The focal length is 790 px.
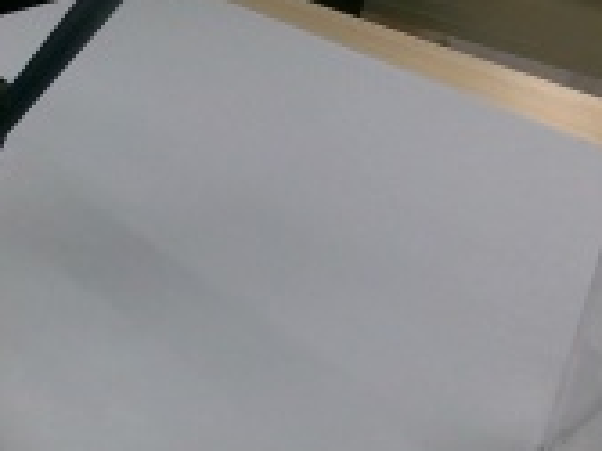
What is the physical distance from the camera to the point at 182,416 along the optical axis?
10.04 inches

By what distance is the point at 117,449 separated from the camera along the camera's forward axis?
0.792 feet

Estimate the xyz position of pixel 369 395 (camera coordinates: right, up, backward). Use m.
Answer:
(0.022, -0.057, -0.270)

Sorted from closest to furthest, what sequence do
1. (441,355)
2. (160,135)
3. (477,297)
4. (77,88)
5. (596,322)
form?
(596,322) → (441,355) → (477,297) → (160,135) → (77,88)

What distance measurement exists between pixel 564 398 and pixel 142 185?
216 mm

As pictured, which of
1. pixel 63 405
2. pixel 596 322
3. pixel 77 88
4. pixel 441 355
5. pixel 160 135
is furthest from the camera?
pixel 77 88

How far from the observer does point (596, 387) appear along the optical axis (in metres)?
0.228

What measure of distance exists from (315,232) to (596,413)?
0.149 meters

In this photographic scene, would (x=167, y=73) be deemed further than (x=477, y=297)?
Yes

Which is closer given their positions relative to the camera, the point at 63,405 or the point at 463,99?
the point at 63,405

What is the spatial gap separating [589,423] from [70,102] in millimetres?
330

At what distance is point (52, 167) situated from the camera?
1.267 ft

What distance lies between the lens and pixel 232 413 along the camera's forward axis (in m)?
0.258

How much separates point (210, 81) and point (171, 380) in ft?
0.838

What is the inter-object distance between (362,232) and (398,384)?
92 millimetres

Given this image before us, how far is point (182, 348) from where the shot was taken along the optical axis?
28.2cm

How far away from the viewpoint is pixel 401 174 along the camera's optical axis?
0.396 metres

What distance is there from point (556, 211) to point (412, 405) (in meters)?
0.147

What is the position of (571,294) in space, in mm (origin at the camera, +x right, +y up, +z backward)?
(103, -27, -322)

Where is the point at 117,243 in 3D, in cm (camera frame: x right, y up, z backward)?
(-8.0, -0.8, -33.4)

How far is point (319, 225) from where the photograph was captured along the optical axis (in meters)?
0.355

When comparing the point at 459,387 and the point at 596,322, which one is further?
the point at 459,387

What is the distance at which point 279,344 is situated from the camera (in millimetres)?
287
